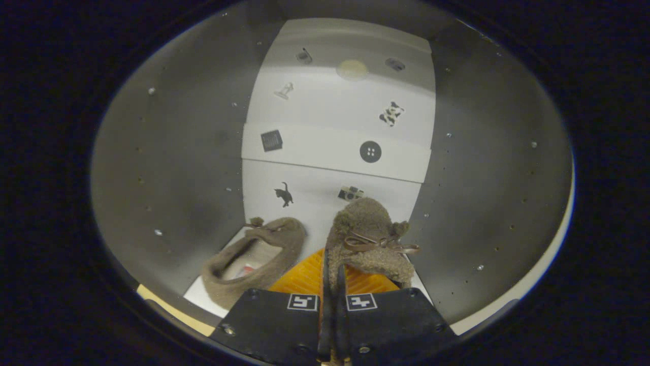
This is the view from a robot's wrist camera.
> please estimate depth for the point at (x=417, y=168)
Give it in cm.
26.8 centimetres
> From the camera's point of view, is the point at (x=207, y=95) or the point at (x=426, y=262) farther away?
the point at (x=426, y=262)
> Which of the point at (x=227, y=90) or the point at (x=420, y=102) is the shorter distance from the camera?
the point at (x=227, y=90)
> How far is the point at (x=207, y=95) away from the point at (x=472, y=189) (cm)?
35.9 centimetres
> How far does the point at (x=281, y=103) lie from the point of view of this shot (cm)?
23.7 centimetres
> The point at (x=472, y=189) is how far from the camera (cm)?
15.6 centimetres
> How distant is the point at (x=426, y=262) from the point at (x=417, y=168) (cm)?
19.0 centimetres
